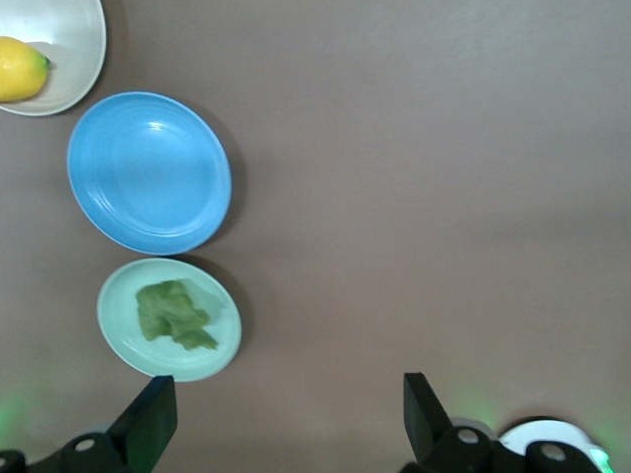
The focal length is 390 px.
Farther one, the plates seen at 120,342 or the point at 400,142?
the plates seen at 120,342
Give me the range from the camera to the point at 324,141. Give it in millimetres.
467mm
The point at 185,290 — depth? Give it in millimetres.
528mm
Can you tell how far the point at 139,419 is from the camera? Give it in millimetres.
118mm
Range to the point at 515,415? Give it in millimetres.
597mm
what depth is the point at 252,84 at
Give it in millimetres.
448mm
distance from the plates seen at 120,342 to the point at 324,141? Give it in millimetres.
406mm
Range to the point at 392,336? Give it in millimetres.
556mm
